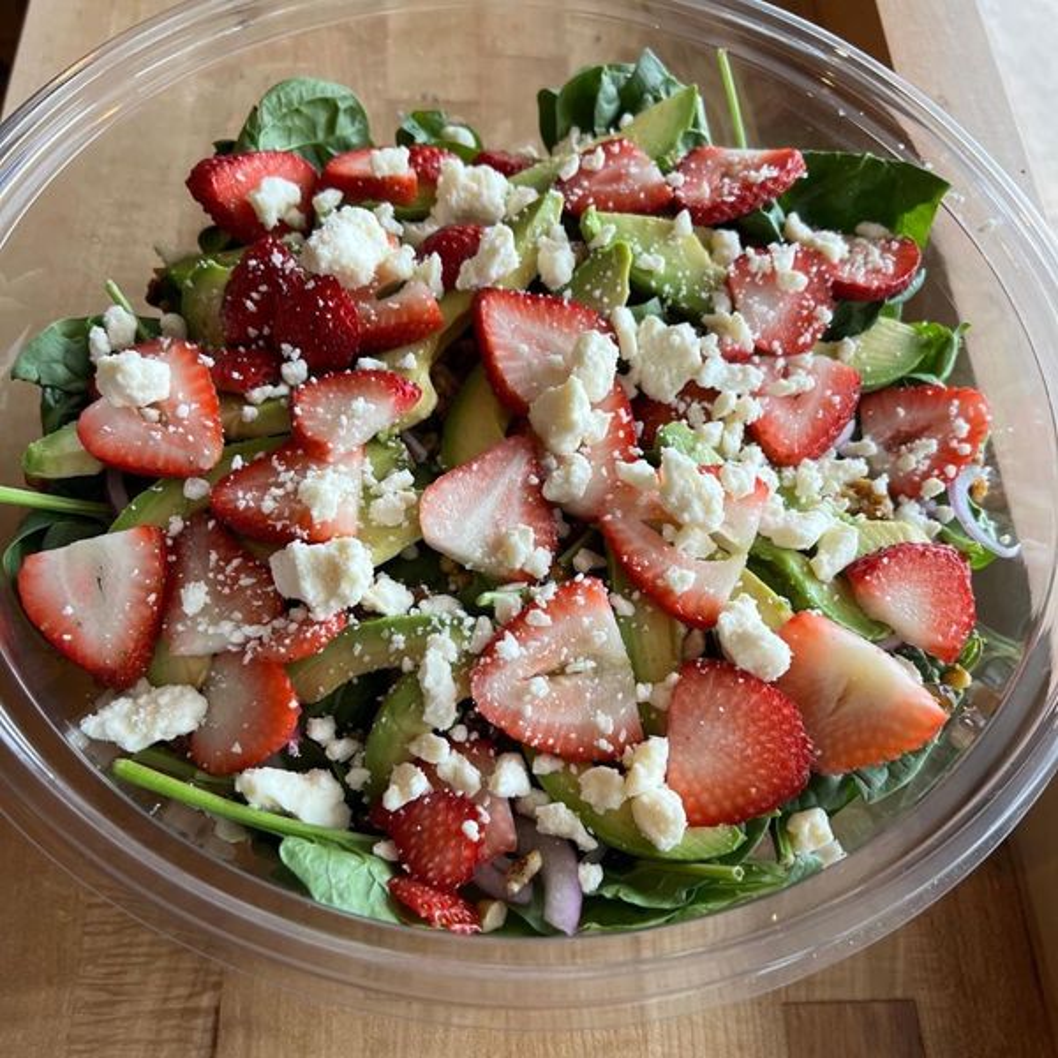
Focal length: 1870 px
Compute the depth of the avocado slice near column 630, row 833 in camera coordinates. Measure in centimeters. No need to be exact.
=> Around 43cm.
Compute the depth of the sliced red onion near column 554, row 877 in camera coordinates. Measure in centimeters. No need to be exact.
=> Around 43cm.
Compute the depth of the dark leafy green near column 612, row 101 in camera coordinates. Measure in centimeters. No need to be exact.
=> Around 54cm.
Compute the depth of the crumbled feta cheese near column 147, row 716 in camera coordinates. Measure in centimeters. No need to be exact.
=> Around 43cm.
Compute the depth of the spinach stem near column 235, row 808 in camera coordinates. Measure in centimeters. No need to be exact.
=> Around 42cm.
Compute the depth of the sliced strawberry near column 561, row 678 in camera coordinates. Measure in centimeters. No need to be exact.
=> Around 43cm.
